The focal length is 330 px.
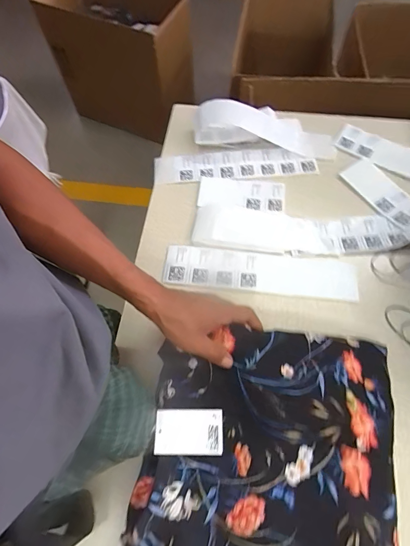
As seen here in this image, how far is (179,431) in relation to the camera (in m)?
0.383

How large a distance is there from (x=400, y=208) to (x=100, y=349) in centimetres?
52.6

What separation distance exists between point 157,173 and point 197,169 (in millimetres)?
75

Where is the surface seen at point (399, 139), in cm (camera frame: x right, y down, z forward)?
(37.5, -25.8, 63.7)

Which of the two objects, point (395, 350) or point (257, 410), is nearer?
point (257, 410)

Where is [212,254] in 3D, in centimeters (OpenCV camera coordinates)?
(1.2, -3.0, 53.5)

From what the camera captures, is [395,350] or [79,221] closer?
[79,221]

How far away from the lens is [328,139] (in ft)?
2.102

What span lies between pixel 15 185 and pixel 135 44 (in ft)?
3.991

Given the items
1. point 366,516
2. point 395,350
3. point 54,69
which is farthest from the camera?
point 54,69

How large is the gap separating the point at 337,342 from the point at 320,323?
0.219 ft

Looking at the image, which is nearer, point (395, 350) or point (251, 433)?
point (251, 433)

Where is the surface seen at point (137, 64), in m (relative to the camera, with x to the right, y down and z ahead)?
(-0.267, -0.829, 1.312)

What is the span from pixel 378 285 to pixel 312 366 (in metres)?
0.198

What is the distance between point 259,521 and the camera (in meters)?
0.338

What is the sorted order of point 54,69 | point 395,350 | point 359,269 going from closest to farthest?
point 395,350, point 359,269, point 54,69

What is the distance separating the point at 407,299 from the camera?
50.1cm

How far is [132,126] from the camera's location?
1.592 metres

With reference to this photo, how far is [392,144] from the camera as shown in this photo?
2.001ft

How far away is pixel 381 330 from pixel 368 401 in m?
0.126

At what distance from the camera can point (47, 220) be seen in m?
0.345

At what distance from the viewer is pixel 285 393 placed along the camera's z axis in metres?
0.384

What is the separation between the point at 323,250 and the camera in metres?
0.531
